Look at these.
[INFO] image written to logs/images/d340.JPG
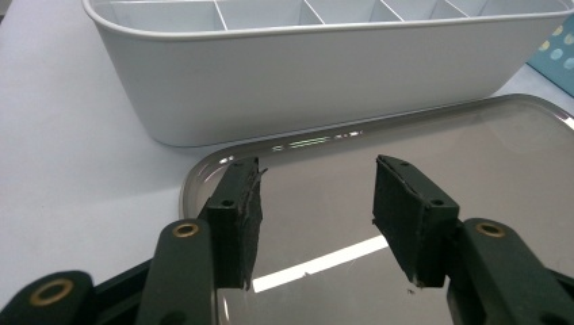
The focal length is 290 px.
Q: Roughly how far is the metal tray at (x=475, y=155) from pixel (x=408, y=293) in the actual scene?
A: 12.3 centimeters
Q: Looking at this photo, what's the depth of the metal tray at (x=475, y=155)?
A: 20.9 centimeters
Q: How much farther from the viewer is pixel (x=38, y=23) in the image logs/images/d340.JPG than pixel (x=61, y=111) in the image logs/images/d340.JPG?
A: 5.8 centimeters
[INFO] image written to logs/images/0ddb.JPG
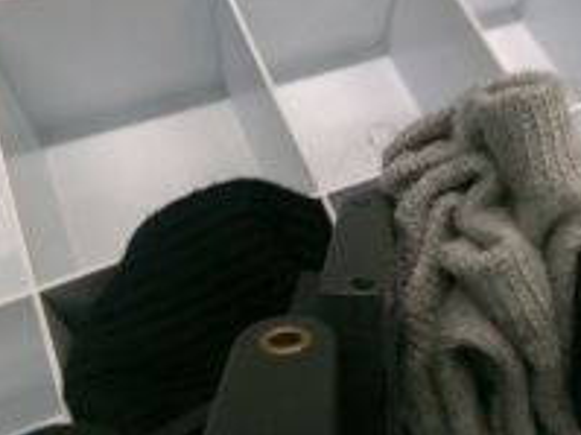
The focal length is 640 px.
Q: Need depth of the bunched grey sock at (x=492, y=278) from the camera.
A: 8.0 centimeters
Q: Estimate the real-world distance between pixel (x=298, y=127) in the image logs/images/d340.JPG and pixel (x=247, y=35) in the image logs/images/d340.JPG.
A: 7.8 centimeters
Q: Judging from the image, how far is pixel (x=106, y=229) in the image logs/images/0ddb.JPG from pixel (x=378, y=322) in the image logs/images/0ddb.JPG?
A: 14.1 centimeters
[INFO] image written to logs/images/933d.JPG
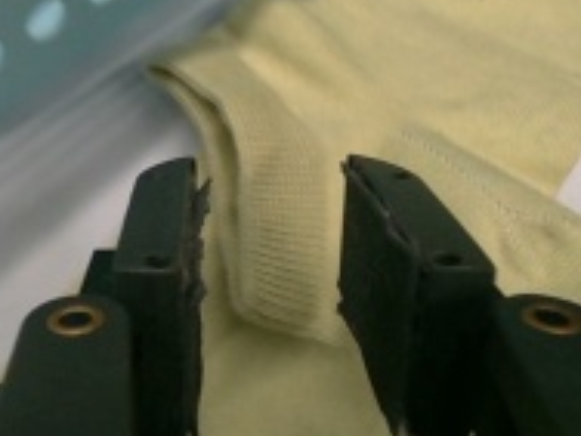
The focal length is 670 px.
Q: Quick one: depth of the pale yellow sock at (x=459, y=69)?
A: 16.5 centimeters
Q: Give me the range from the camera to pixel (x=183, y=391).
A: 8.0 centimeters
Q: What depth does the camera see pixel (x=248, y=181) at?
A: 11.4 centimeters
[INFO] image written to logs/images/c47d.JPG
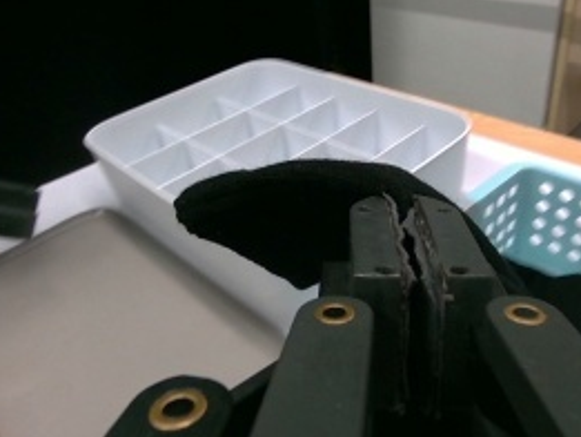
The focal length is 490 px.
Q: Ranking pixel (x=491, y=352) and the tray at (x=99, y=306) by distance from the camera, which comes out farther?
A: The tray at (x=99, y=306)
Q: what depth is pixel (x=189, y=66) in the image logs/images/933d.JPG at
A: 13.5 centimeters
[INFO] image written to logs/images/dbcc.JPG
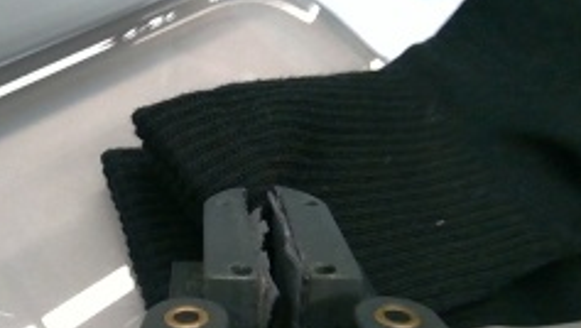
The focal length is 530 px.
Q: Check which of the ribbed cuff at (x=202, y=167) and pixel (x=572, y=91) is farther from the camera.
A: Pixel (x=572, y=91)
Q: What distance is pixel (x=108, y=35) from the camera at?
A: 17.1 centimeters
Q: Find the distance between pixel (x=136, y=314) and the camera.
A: 12.4 centimeters
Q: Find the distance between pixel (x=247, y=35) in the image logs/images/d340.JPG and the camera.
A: 12.8 centimeters
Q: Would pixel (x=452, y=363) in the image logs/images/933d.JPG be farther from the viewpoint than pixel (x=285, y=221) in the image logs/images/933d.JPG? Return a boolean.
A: False
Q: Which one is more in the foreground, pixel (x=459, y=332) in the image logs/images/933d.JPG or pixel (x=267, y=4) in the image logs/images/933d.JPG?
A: Pixel (x=459, y=332) in the image logs/images/933d.JPG
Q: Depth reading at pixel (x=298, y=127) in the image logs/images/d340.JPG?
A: 19.5 centimeters
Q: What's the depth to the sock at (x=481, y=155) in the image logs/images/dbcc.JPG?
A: 17.1 centimeters
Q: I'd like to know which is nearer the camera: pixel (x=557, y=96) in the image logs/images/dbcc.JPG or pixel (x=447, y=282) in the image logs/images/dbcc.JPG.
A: Pixel (x=447, y=282) in the image logs/images/dbcc.JPG
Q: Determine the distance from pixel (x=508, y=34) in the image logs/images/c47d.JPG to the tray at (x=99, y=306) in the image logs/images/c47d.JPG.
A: 147.4 centimeters
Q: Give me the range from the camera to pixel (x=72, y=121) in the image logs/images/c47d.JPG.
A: 128.0 centimeters
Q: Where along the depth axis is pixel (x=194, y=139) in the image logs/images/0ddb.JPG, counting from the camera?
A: 21.6 centimeters
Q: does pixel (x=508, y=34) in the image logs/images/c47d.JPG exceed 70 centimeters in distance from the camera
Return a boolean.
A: True
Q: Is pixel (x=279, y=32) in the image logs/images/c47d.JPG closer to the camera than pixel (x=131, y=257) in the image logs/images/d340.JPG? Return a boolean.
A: False
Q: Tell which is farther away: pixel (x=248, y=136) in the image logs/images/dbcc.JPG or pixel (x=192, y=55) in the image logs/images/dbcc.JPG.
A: Pixel (x=192, y=55) in the image logs/images/dbcc.JPG
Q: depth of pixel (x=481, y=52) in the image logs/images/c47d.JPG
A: 152.9 centimeters
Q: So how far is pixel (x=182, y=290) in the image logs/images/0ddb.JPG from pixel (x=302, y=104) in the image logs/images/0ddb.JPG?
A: 11.5 centimeters
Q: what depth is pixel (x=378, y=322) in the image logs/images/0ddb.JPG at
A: 7.5 centimeters
